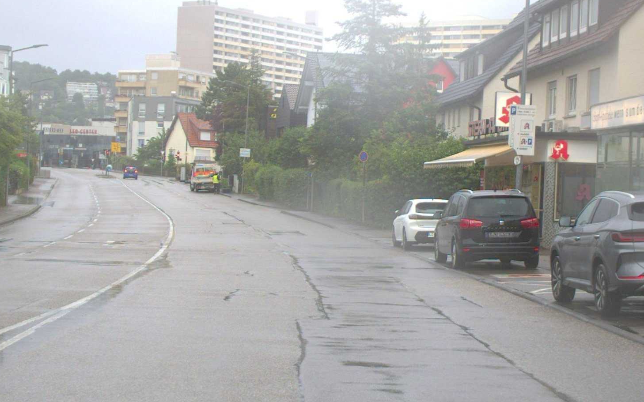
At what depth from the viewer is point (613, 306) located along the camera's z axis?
799 inches

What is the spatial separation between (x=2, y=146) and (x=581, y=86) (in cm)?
2751

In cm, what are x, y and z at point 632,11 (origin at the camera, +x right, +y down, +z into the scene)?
(947, -573, 4644)

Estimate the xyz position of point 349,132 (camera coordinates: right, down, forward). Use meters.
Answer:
(1.42, -3.52, 78.17)

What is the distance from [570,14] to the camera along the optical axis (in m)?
53.5

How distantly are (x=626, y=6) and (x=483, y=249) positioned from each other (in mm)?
17729

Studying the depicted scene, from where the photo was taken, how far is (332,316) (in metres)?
20.0

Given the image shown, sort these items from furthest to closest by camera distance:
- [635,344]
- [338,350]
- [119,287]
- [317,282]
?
[317,282] > [119,287] > [635,344] > [338,350]

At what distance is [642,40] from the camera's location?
4466 cm

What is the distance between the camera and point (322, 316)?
19.9 meters

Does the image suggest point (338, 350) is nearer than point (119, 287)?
Yes

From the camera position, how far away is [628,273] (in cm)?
1960

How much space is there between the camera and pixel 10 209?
66.9m

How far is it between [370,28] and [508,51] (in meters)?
12.1

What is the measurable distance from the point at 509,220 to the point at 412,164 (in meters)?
27.7

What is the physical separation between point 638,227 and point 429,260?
16.4 metres

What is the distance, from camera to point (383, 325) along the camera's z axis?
18.7m

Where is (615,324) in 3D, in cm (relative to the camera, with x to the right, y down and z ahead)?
(374, 156, 1931)

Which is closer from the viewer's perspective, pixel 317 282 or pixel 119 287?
pixel 119 287

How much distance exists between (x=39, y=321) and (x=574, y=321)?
6.81 m

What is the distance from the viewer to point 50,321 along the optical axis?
17.6 metres

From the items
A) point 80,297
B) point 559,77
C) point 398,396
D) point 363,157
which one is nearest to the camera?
point 398,396

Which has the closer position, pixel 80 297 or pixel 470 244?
pixel 80 297
